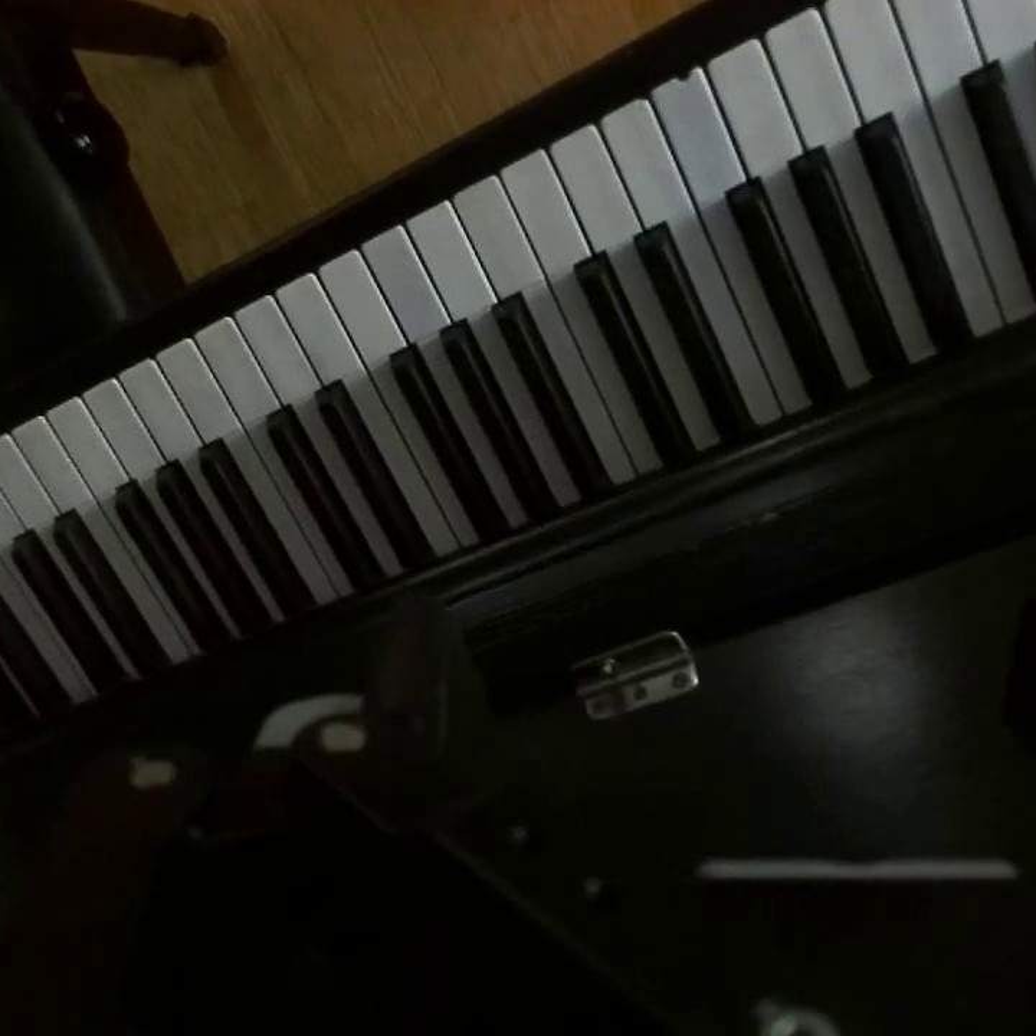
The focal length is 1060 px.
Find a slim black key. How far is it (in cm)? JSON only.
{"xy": [655, 242], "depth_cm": 44.2}
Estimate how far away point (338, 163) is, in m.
1.22
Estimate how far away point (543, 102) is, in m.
0.44
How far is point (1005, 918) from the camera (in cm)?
9.1
